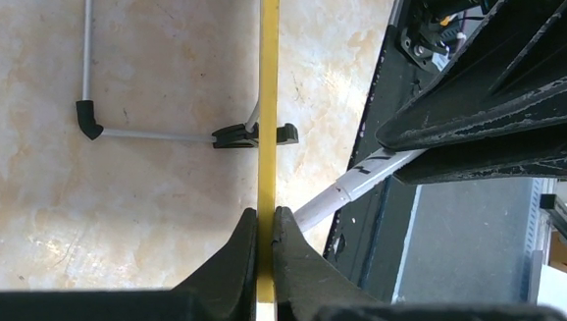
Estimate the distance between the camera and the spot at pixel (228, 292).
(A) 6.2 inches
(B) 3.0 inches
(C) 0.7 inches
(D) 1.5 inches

B

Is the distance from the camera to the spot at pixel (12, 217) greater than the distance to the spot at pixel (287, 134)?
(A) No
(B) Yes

A

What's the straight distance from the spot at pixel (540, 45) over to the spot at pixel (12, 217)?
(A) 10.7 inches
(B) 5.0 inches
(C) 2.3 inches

A

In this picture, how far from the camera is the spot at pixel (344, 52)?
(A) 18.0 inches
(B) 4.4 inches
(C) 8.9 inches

A

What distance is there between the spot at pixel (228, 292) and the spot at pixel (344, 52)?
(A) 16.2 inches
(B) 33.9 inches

A

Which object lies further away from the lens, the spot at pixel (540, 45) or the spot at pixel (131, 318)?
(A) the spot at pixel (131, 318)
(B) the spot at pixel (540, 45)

B

